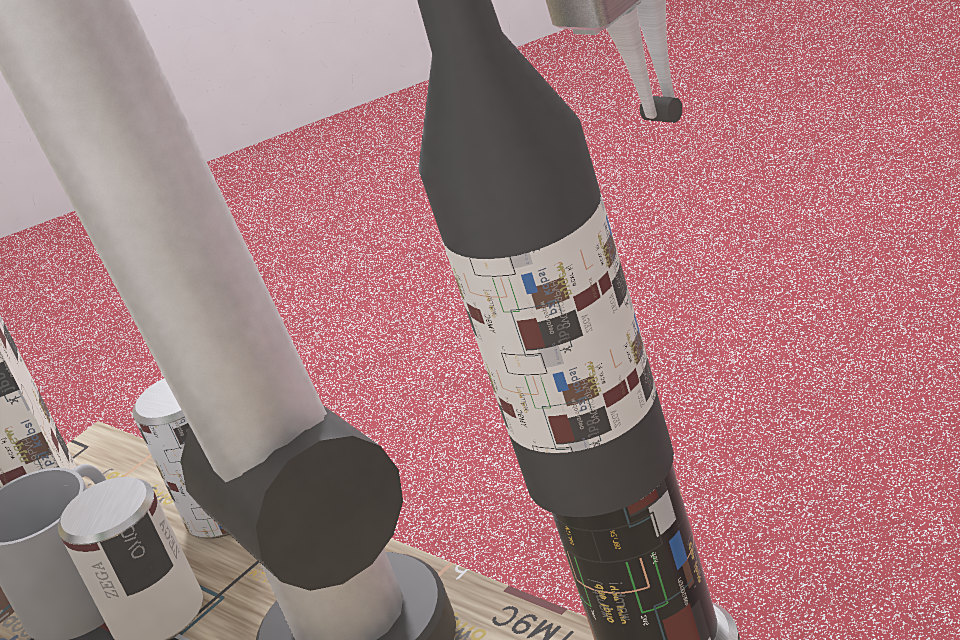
What's the depth of the mug at (44, 555) in this frame, in metres? No need to be exact. Format: JSON Answer: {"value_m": 1.3}
What distance is there between the mug at (44, 555) and the cap at (665, 109), in metres? No need to be exact. Format: JSON Answer: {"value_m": 0.6}
What's the distance to the cap at (665, 109) from the camera position, in metres? No need to be exact. Format: JSON Answer: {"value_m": 1.2}
What distance separates the can at (640, 570) from the camera, in metres? No need to be exact. Format: JSON Answer: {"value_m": 0.9}
How far is the surface at (443, 48) from where the picture was taken, in metres? No need to be exact. Format: JSON Answer: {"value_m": 0.7}
Answer this for the image: the surface at (558, 399) closer to the camera than the surface at (775, 363)? Format: JSON Answer: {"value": true}
